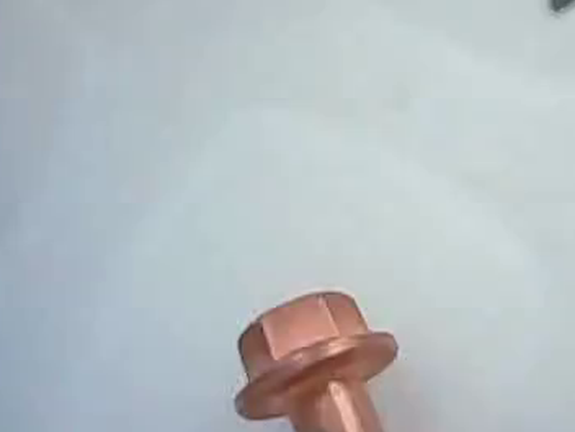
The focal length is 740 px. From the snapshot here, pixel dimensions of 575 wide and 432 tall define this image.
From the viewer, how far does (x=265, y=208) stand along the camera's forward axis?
0.719ft

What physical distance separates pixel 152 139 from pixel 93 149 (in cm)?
1.7

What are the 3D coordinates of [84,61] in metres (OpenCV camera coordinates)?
(-0.058, -0.044, 0.207)

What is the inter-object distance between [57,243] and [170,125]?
0.156ft

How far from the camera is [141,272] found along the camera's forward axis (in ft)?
0.723

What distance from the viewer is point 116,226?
0.217m

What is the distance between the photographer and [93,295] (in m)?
0.221

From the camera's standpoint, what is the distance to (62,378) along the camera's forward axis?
8.92 inches

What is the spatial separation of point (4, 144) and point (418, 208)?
0.122m

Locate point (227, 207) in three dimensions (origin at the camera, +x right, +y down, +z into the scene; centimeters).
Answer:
(-1.8, -0.3, 21.8)

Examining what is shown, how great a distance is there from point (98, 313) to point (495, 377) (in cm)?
12.2

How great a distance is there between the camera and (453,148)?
0.219 meters

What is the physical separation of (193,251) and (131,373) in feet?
0.137

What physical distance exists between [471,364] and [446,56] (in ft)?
0.310

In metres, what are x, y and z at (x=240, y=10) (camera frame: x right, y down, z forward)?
(-0.013, -0.058, 0.206)

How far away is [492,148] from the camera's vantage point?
0.219 metres

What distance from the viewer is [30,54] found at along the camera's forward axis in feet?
0.675

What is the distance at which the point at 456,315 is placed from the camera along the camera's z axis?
0.229 meters
